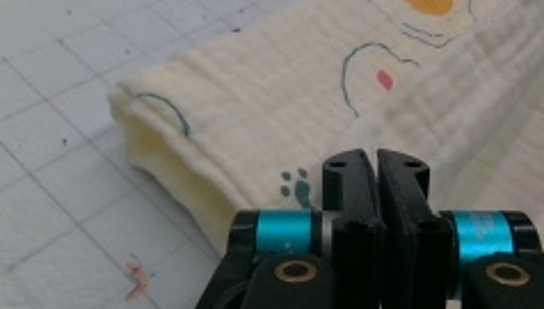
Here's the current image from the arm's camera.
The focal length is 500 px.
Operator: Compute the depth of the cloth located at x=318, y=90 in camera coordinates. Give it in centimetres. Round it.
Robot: 18
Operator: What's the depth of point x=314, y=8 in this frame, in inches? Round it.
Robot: 8
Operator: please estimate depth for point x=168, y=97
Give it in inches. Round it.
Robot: 6
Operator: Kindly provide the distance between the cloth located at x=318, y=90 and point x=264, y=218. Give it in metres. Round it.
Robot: 0.10
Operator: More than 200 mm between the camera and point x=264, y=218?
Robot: No
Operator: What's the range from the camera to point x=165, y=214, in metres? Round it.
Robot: 0.15
